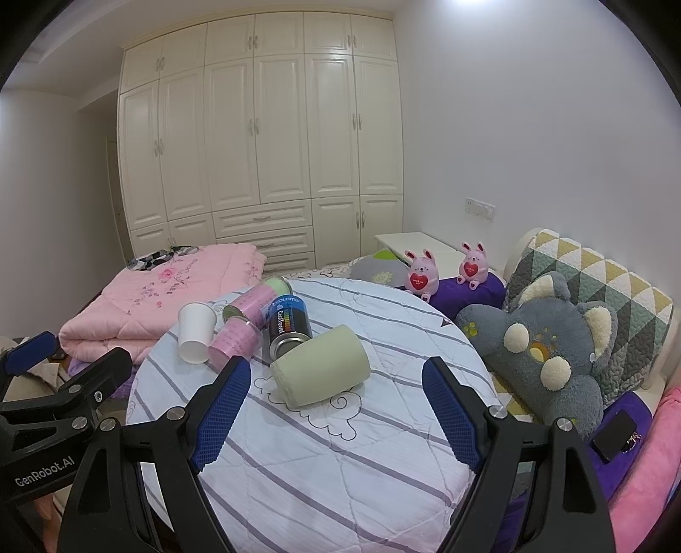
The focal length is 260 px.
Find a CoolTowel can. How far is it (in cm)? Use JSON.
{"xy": [289, 323], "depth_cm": 36.2}
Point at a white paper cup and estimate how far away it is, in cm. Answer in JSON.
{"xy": [197, 317], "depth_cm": 38.0}
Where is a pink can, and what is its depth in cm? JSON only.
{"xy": [239, 337], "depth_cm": 35.4}
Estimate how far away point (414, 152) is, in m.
1.772
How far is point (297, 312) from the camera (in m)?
0.394
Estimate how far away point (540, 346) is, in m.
0.559
